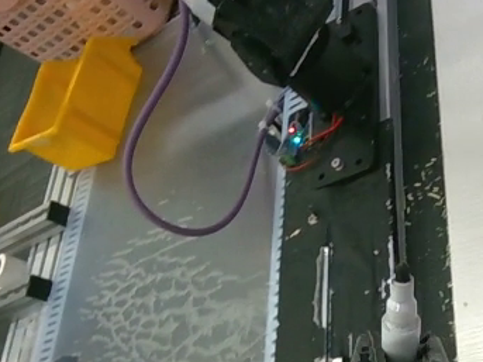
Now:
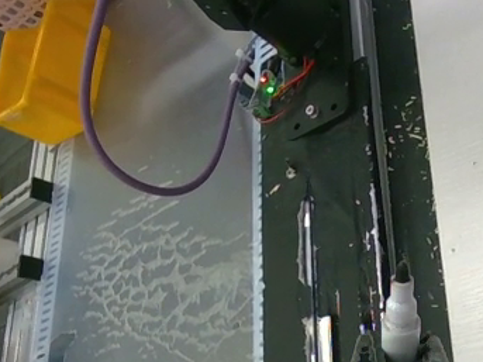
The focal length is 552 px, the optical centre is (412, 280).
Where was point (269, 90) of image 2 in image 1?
[296, 140]
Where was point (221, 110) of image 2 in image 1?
[248, 155]
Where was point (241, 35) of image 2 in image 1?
[275, 89]
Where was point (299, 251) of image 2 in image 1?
[315, 293]
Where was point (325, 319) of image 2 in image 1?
[337, 360]
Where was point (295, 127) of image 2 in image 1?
[319, 177]
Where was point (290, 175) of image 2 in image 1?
[312, 221]
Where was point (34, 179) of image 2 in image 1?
[51, 202]
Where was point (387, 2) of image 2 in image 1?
[414, 70]
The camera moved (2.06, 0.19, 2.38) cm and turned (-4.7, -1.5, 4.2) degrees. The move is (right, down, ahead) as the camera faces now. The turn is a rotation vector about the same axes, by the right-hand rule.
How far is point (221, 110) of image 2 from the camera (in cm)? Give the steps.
Match in image 1: (248, 155)
Lens distortion: small
Without the rotation = (248, 155) rotated by (4.7, 1.5, -4.2) degrees = (250, 120)
Parallax in x = 250 - 221 = 29 px
Pixels from centre = 250 - 412 = -162 px
Depth = (focal length * move right - pixels from centre * move ahead) / parallax = (552 * 2.06 - (-162) * 2.38) / 29 = (1137.12 - (-385.56)) / 29 = 1522.68 / 29 = 52.5 cm
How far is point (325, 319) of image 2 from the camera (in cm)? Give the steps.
Match in image 1: (337, 360)
Lens distortion: small
Without the rotation = (337, 360) rotated by (4.7, 1.5, -4.2) degrees = (357, 319)
Parallax in x = 357 - 325 = 32 px
Pixels from centre = 357 - 412 = -55 px
Depth = (focal length * move right - pixels from centre * move ahead) / parallax = (552 * 2.06 - (-55) * 2.38) / 32 = (1137.12 - (-130.9)) / 32 = 1268.02 / 32 = 39.6 cm
